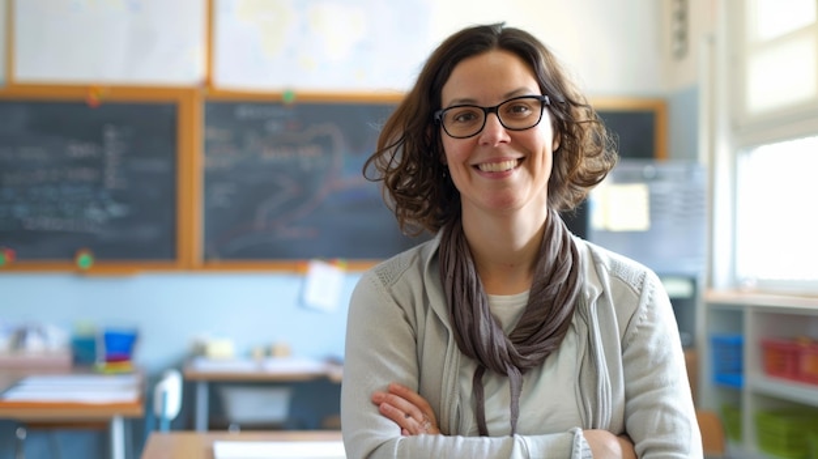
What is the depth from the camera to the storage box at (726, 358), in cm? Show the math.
Opposite edges: (726, 333), (726, 386)
True span parallel to the image plane ≈ 22.8 cm
Span in the image = 386 − 333 = 53 px
Focal length ≈ 900 px
Depth = focal length × true span ÷ span in the image = 900 × 22.8 ÷ 53 = 387.2 cm
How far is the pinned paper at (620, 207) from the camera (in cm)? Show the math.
Opposite edges: (590, 207), (650, 207)
True span parallel to the image plane ≈ 26.9 cm
Span in the image = 650 − 590 = 60 px
Depth = focal length × true span ÷ span in the image = 900 × 26.9 ÷ 60 = 403.5 cm
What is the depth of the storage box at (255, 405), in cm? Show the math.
Opposite edges: (221, 403), (290, 403)
True span parallel to the image plane ≈ 30.3 cm
Span in the image = 290 − 221 = 69 px
Depth = focal length × true span ÷ span in the image = 900 × 30.3 ÷ 69 = 395.2 cm
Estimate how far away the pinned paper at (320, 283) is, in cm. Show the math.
Opposite edges: (328, 262), (317, 311)
True span parallel to the image plane ≈ 23.8 cm
Span in the image = √((328 − 317)² + (311 − 262)²) = 50 px
Depth = focal length × true span ÷ span in the image = 900 × 23.8 ÷ 50 = 428.4 cm
